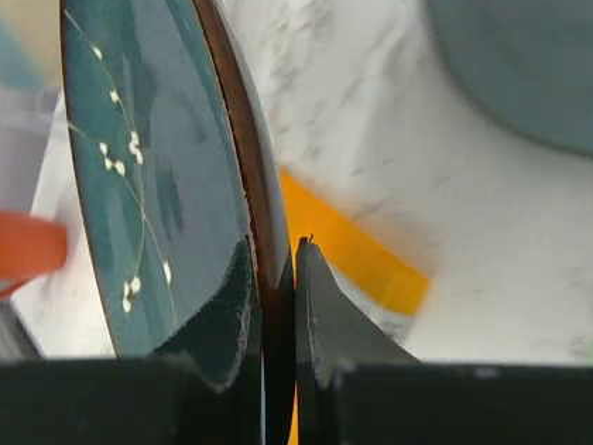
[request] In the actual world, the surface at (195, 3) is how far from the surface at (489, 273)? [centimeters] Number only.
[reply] 22.3
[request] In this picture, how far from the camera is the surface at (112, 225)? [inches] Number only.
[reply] 10.4
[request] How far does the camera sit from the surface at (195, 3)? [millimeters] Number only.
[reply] 111
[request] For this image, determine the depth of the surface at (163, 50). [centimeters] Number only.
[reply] 18.1
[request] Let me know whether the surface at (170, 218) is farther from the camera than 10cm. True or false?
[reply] true
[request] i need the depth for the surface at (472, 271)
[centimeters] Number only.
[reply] 29.2
